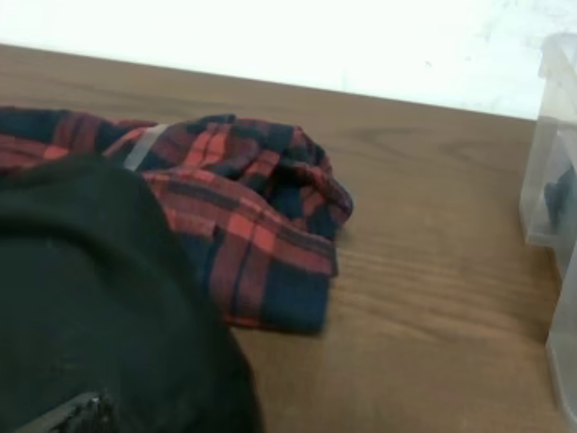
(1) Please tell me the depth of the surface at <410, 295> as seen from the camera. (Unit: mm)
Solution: The camera is 344 millimetres from the surface at <410, 295>.
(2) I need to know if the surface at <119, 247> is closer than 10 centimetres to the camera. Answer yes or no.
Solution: No
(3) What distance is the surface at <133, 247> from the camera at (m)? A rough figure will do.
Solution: Roughly 0.27 metres.
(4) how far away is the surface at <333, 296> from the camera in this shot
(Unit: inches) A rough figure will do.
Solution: It's 13 inches away.
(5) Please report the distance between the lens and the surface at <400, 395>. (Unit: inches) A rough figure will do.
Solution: I'd say 11 inches.
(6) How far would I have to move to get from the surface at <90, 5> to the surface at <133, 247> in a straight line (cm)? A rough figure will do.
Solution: It comes to 46 centimetres.
